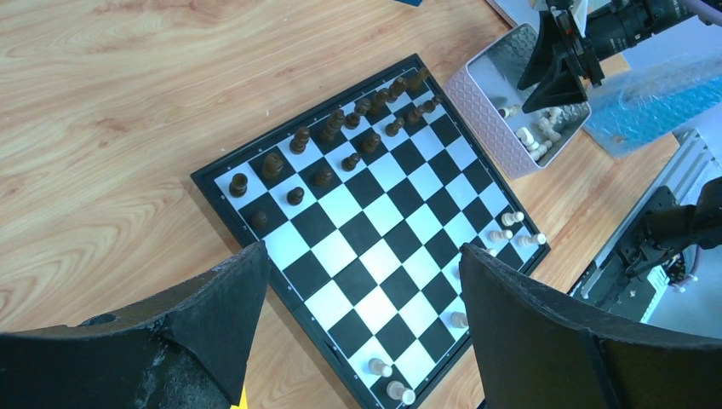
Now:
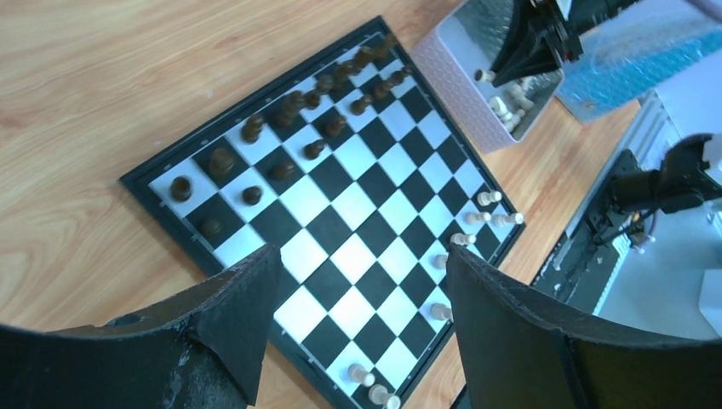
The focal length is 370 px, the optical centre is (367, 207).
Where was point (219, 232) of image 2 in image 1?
[265, 225]
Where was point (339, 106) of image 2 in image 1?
[375, 128]
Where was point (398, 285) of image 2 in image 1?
[420, 290]
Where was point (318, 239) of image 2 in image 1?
[349, 240]
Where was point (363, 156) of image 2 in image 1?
[395, 171]
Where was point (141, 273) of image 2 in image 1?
[199, 255]
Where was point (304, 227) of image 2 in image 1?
[337, 228]
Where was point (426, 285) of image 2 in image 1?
[447, 293]
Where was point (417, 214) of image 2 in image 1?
[442, 227]
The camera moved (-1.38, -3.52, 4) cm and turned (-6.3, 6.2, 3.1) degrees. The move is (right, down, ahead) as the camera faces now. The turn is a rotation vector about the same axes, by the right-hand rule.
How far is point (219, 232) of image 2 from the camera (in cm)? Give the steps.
In image 1: (265, 225)
Lens distortion: small
Corrected for the turn = (265, 225) rotated by (6.3, -6.2, -3.1) degrees = (220, 191)
Disparity in y = 191 − 232 = -41 px
Pixels from centre = 191 − 207 = -16 px
Depth = (focal length × move down − pixels from centre × move ahead) / disparity = (370 × (-3.52) − (-16) × 4) / (-41) = (-1302.4 − (-64)) / (-41) = -1238.4 / (-41) = 30.2 cm
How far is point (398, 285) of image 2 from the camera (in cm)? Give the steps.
In image 1: (420, 290)
Lens distortion: small
Corrected for the turn = (420, 290) rotated by (6.3, -6.2, -3.1) degrees = (382, 246)
Disparity in y = 246 − 285 = -39 px
Pixels from centre = 246 − 207 = 39 px
Depth = (focal length × move down − pixels from centre × move ahead) / disparity = (370 × (-3.52) − 39 × 4) / (-39) = (-1302.4 − 156) / (-39) = -1458.4 / (-39) = 37.4 cm
